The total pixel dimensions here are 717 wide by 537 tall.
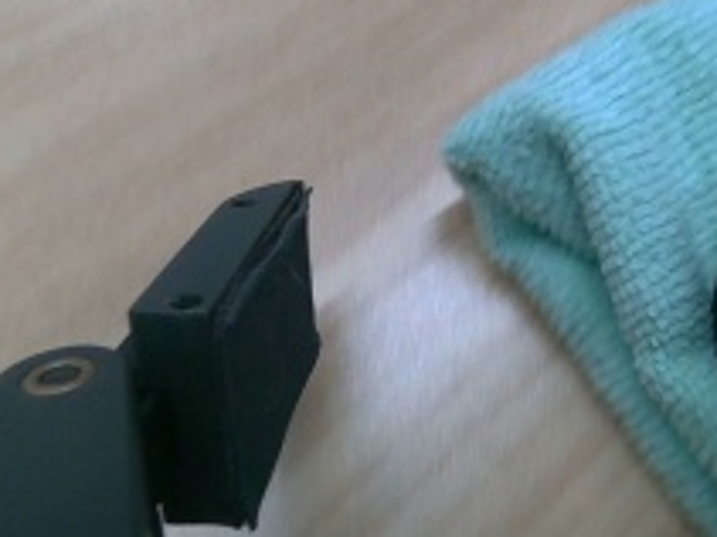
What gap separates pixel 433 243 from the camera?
12.5 centimetres

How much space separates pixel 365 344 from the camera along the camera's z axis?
0.390 ft

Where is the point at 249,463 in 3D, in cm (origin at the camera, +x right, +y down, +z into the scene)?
(-1.1, 2.0, 8.0)

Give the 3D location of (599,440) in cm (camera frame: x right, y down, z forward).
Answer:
(3.7, 2.6, 11.0)

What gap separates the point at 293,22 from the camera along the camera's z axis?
0.145 metres

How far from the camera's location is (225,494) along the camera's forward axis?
79 mm

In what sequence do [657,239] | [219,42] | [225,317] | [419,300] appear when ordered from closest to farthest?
[225,317] < [657,239] < [419,300] < [219,42]

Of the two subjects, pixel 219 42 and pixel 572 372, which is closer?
pixel 572 372

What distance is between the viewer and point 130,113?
0.140 metres

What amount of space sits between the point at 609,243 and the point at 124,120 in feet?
0.295

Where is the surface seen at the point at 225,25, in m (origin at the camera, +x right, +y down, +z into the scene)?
(-0.025, -0.047, 0.146)

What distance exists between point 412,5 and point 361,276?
0.059 meters

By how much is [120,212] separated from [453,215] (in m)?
0.057

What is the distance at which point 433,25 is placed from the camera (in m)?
0.143

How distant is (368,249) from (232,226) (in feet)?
0.127

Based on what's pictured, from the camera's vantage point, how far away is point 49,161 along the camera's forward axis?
0.450 ft

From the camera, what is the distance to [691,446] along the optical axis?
0.096 meters

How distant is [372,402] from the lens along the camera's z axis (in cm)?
11.5

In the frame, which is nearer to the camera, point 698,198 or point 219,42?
point 698,198

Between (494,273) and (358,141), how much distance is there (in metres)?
0.035

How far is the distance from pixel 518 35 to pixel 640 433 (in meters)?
0.079

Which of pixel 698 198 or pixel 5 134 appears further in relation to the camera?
pixel 5 134

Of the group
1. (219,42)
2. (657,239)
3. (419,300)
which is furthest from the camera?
(219,42)
